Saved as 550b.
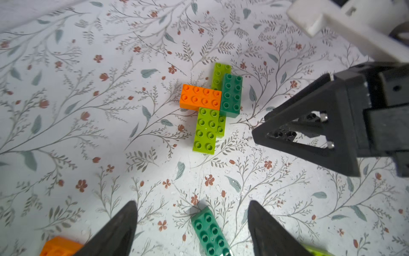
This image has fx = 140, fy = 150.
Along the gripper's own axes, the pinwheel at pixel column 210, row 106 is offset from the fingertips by 0.026 metres to the right, 0.011 metres up and 0.155 metres forward.
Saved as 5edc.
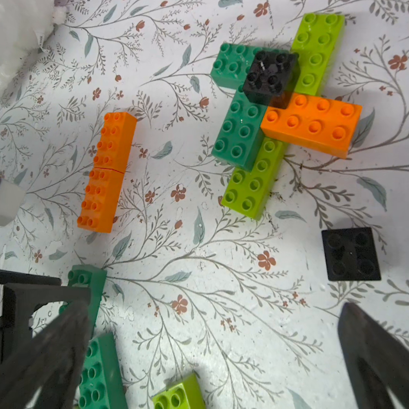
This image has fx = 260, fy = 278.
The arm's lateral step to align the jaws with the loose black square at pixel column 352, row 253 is 0.091 metres to the right.
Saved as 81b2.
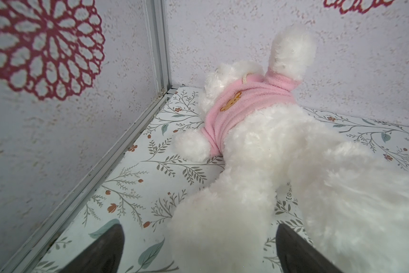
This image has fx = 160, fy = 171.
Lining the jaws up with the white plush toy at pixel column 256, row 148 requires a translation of 0.059 metres to the right and 0.003 metres up.
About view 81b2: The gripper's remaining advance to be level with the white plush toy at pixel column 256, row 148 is 0.089 metres.
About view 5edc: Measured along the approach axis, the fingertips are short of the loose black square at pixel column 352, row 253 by 0.072 metres.
